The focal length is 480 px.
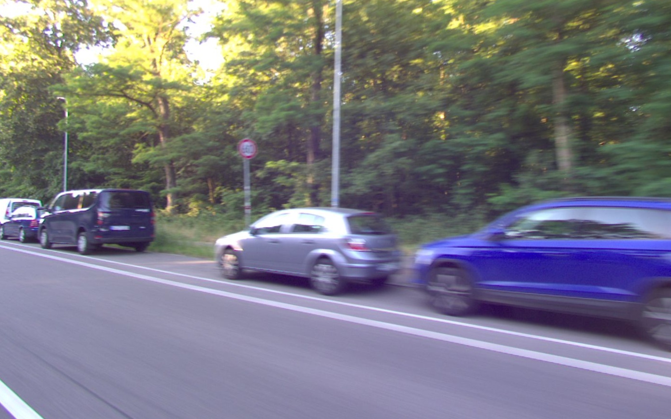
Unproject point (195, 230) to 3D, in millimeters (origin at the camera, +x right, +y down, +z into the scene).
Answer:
(-6600, 957, 22531)

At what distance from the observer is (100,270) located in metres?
11.0

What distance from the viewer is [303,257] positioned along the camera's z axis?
829 cm

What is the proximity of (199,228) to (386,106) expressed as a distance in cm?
1066

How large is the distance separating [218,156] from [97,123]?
31.0 feet

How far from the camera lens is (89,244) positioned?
14048 mm

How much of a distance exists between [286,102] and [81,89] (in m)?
12.5

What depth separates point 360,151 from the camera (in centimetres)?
2043

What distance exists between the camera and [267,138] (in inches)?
848

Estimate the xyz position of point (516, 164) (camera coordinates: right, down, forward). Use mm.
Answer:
(6082, -1478, 15899)

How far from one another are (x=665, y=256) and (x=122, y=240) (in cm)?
1364

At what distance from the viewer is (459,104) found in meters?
17.6

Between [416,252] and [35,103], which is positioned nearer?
[416,252]

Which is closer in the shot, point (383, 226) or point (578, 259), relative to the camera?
point (578, 259)

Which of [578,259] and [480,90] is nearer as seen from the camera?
[578,259]

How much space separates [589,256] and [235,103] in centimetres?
2473

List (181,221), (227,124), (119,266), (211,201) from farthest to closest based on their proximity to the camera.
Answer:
(211,201)
(227,124)
(181,221)
(119,266)

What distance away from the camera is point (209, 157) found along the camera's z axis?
90.0ft

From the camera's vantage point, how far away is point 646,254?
505 cm

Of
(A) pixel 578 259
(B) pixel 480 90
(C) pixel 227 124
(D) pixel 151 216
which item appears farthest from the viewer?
(C) pixel 227 124

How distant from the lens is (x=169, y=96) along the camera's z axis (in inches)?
1064

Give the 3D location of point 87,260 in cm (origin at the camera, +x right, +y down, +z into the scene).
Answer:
(-687, 138, 1333)

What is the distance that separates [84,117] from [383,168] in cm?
2295
